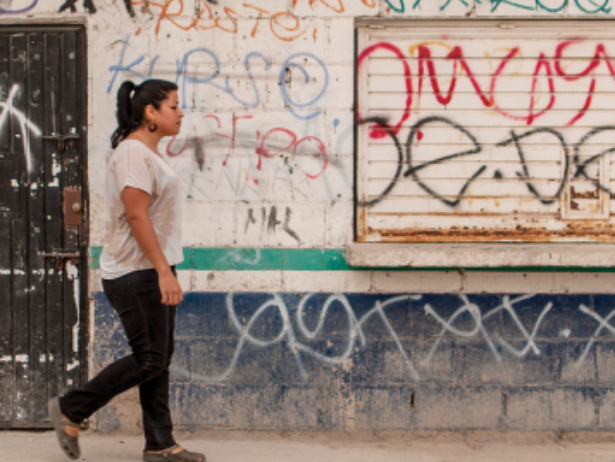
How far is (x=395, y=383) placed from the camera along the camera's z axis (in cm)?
440

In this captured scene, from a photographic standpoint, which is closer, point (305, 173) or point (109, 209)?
point (109, 209)

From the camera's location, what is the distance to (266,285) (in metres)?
4.42

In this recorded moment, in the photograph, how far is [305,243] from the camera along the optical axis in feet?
14.4

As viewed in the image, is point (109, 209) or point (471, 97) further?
point (471, 97)

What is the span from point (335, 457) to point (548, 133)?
2.08m

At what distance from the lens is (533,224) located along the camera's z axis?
4396 millimetres

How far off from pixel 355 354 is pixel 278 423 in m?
0.57

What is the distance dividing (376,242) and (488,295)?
0.68 m

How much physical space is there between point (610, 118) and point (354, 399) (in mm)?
2099

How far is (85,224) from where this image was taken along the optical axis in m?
4.45

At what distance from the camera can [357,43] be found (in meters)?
4.38

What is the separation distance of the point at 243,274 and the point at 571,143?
1943 mm

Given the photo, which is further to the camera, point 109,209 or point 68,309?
point 68,309

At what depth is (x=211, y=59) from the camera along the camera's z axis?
437 centimetres

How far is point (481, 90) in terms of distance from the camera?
4.37 m

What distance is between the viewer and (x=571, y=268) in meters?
4.29

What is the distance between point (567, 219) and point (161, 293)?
225cm

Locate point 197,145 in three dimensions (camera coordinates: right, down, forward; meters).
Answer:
(-0.60, -0.47, 4.40)

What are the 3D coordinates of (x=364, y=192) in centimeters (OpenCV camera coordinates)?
(32, -22, 444)

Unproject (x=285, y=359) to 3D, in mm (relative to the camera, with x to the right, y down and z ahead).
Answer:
(-121, 703, 4432)
